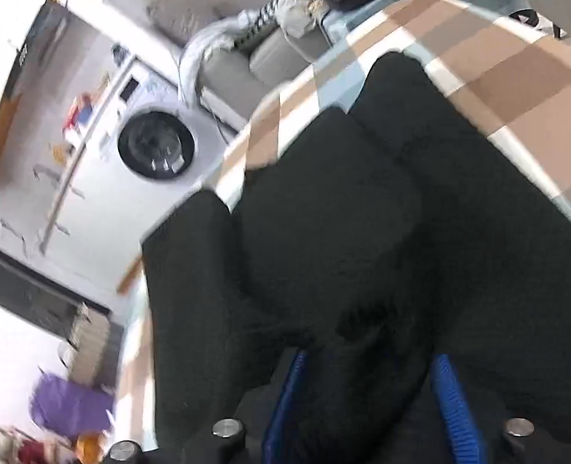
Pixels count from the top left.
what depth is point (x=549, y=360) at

0.1 metres.

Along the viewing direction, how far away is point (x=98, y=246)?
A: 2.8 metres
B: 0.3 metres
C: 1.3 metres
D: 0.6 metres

A: 2.8 metres

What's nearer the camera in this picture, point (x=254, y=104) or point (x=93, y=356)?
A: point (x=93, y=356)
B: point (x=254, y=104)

A: point (x=93, y=356)

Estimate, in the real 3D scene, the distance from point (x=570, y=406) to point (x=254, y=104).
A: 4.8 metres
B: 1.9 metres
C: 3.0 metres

B: 1.9 metres

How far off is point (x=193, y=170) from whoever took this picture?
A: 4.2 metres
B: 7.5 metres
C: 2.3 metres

C: 2.3 metres

